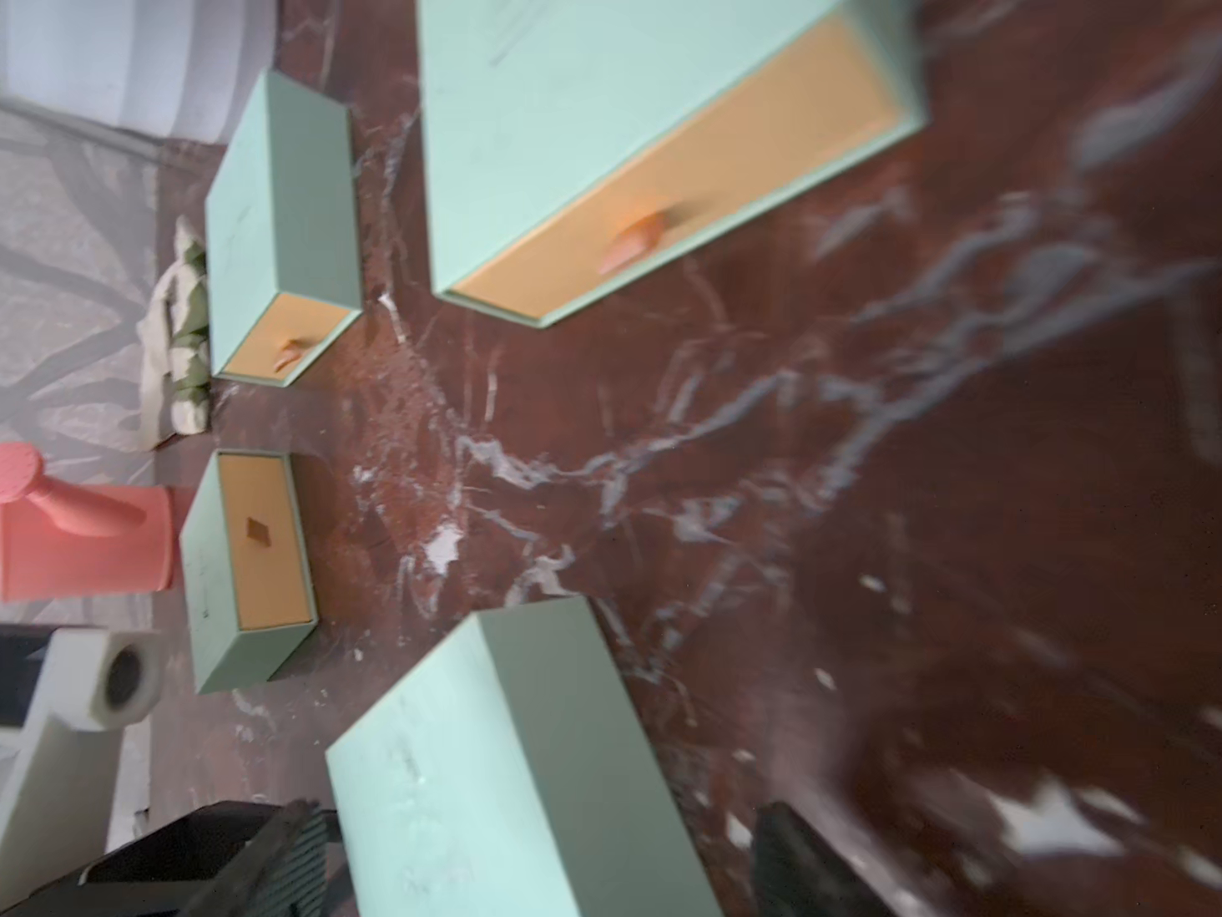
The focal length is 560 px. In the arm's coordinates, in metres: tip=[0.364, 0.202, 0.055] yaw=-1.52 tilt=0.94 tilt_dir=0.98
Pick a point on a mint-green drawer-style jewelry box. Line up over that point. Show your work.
Mint-green drawer-style jewelry box: pixel (529, 874)
Where the gripper would land: (683, 756)
Error right in the image ≈ -0.011 m
Error up in the image ≈ -0.014 m
Image right, in the arm's axes = (cos(yaw), sin(yaw)) = (cos(-1.52), sin(-1.52)) = (0.051, -0.999)
Image up, in the arm's axes = (-sin(yaw), cos(yaw)) = (0.999, 0.051)
Move = error right × image right + error up × image up = -0.011 × (0.051, -0.999) + (-0.014) × (0.999, 0.051) = (-0.015, 0.010) m
Goal = tip + move = (0.364, 0.202) + (-0.015, 0.010) = (0.349, 0.212) m
Distance to move = √((-0.015)² + 0.010²) = 0.018 m
Already lined up (within 0.02 m)? 0.018 < 0.02, so yes
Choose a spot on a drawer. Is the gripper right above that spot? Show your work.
Drawer: pixel (813, 106)
Where the gripper would land: (683, 756)
Error right in the image ≈ 0.038 m
Error up in the image ≈ 0.106 m
Image right, in the arm's axes = (cos(yaw), sin(yaw)) = (cos(-1.52), sin(-1.52)) = (0.051, -0.999)
Image up, in the arm's axes = (-sin(yaw), cos(yaw)) = (0.999, 0.051)
Move = error right × image right + error up × image up = 0.038 × (0.051, -0.999) + 0.106 × (0.999, 0.051) = (0.108, -0.033) m
Goal = tip + move = (0.364, 0.202) + (0.108, -0.033) = (0.472, 0.169) m
Distance to move = √(0.108² + (-0.033)²) = 0.113 m
Lined up (within 0.02 m)? 0.113 ≥ 0.02, so no
